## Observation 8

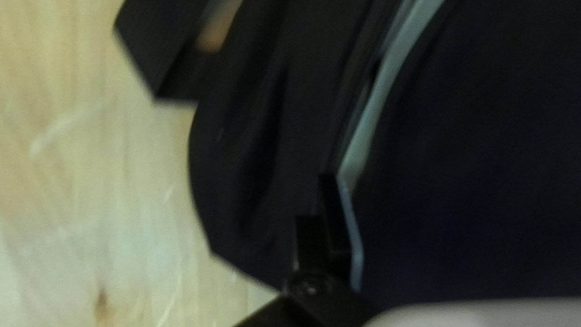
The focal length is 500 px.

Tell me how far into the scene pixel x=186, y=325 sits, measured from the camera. Roughly 28.0 centimeters from the viewpoint.
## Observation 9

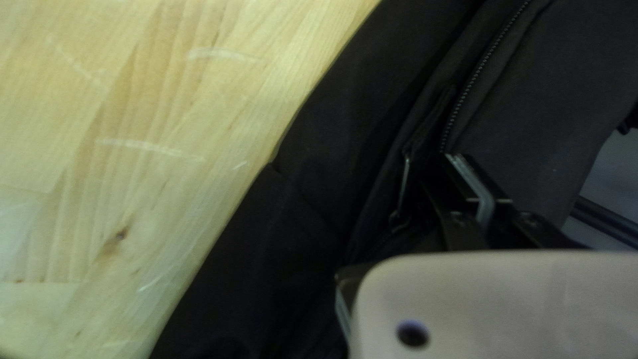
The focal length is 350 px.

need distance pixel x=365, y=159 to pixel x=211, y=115 Around 8.0 centimeters.
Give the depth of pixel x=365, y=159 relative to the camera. It's 18.4 centimeters away.
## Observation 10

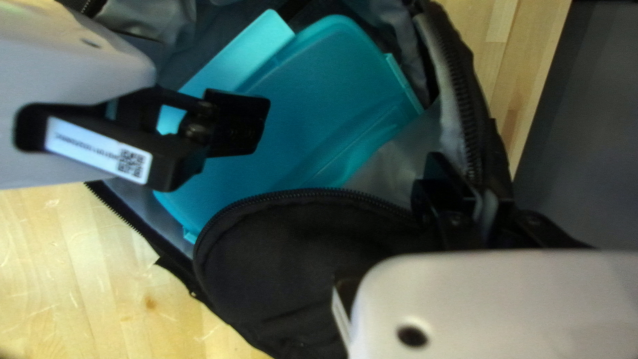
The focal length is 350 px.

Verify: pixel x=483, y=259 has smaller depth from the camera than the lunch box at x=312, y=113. yes
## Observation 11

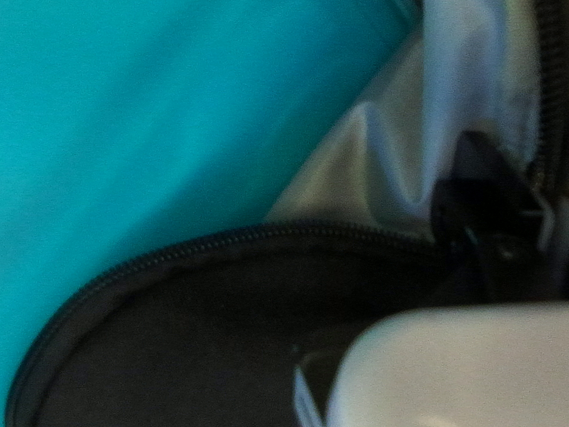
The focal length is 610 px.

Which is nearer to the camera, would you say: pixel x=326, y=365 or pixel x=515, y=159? Pixel x=326, y=365, by the look of it.
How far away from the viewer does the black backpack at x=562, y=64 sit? It's roughly 13.4 centimeters from the lens.
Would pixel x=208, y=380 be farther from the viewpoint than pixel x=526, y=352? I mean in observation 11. yes
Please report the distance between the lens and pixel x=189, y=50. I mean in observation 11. I'd say 16.8 centimeters.
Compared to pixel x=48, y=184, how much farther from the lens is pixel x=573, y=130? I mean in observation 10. Depth difference is 42.6 centimeters.
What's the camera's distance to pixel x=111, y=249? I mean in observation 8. Maybe 23.3 centimeters.
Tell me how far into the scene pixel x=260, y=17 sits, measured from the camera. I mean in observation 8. Estimated at 20.3 centimeters.
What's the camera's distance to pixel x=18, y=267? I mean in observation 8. Depth: 21.3 centimeters.
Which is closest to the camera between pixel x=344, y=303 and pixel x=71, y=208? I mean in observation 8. Pixel x=344, y=303, it seems.
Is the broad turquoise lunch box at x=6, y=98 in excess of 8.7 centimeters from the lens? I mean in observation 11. yes
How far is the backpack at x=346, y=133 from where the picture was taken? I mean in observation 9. Around 18.2 centimeters.
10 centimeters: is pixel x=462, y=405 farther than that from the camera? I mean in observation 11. no
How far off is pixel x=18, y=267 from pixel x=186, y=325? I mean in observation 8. That's roughly 10.1 centimeters.
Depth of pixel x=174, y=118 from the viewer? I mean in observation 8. It's about 22.1 centimeters away.
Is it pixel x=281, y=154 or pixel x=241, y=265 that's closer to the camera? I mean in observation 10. Pixel x=241, y=265 is closer.
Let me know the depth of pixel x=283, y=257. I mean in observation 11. 16.6 centimeters, roughly.
